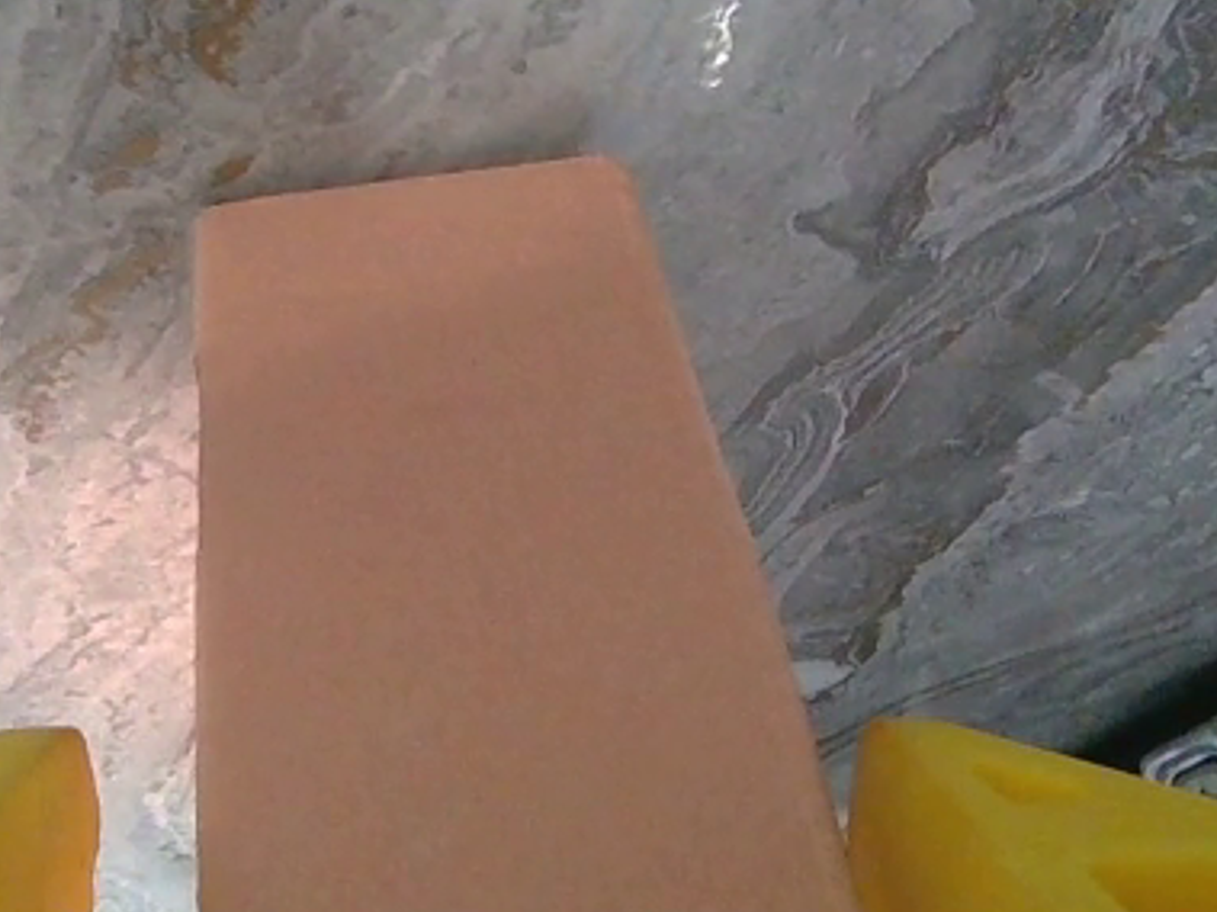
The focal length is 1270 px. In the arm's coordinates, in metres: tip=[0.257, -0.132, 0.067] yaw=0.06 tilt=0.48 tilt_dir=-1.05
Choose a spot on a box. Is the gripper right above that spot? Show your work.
Box: at (521, 839)
Where the gripper would land: (339, 250)
Gap right in the picture ≈ 0.001 m
Gap up in the picture ≈ 0.016 m (measured parallel to the ground, though from here the point appears below the landing spot)
Picture right, in the arm's axes = (cos(yaw), sin(yaw)) = (cos(0.06), sin(0.06)) = (0.998, 0.060)
Picture up, in the arm's axes = (-sin(yaw), cos(yaw)) = (-0.060, 0.998)
Move = gap right · picture right + gap up · picture up = 0.001 · (0.998, 0.060) + 0.016 · (-0.060, 0.998) = (0.000, 0.016) m
Goal = tip + move = (0.257, -0.132) + (0.000, 0.016) = (0.257, -0.116) m
Distance to move = √(0.000² + 0.016²) = 0.016 m
Lined up (within 0.02 m)? 0.016 < 0.02, so yes
